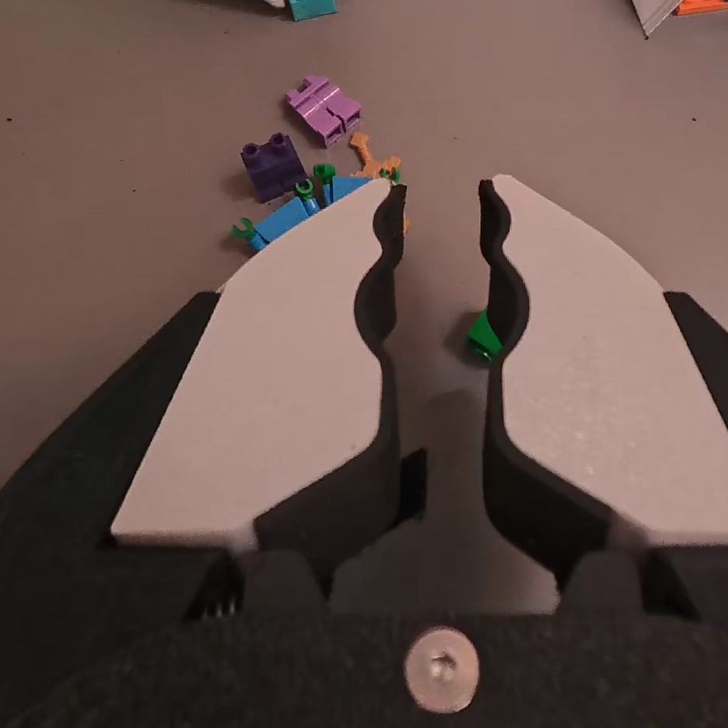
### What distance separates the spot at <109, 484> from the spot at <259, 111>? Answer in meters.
About 0.149 meters

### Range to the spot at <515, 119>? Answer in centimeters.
About 18.4 centimeters

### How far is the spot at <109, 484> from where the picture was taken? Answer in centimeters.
About 7.6 centimeters

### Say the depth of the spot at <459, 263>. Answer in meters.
About 0.178 meters

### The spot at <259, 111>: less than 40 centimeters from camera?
Yep

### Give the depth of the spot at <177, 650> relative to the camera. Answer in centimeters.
About 5.9 centimeters

